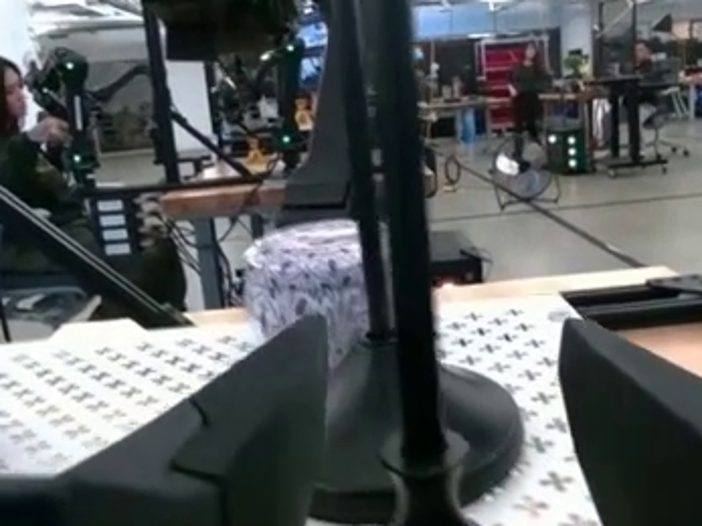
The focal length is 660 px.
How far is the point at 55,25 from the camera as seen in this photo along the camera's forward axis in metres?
4.47

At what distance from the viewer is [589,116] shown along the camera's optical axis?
539.3 cm

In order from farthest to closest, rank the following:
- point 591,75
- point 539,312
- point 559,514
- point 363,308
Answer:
point 591,75 → point 539,312 → point 363,308 → point 559,514

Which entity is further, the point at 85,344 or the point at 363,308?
the point at 85,344

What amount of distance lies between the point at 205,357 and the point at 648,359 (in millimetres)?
184

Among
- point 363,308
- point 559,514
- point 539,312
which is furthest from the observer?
point 539,312

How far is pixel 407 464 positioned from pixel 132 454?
0.04 meters

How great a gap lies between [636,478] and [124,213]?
1.99m

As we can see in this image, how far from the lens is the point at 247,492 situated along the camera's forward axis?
0.07 meters

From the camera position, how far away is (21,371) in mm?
249

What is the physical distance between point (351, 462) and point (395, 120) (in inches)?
3.59

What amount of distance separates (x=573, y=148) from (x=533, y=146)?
1.123ft

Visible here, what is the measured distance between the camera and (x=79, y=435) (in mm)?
195

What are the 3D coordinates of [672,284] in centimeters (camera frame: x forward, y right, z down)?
(65.9, 33.3, 2.2)

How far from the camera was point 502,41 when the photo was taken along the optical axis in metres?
5.23

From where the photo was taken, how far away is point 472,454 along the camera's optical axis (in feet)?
0.48

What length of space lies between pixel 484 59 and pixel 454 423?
5.52 metres

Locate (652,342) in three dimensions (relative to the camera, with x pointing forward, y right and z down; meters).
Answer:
(0.573, 0.270, 0.071)

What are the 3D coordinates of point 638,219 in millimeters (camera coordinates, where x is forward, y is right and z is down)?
(4318, 1949, -296)

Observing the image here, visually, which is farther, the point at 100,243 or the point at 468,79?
the point at 468,79

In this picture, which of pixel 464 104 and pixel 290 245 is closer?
pixel 290 245

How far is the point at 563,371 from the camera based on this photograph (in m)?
0.10

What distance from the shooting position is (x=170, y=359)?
0.24m
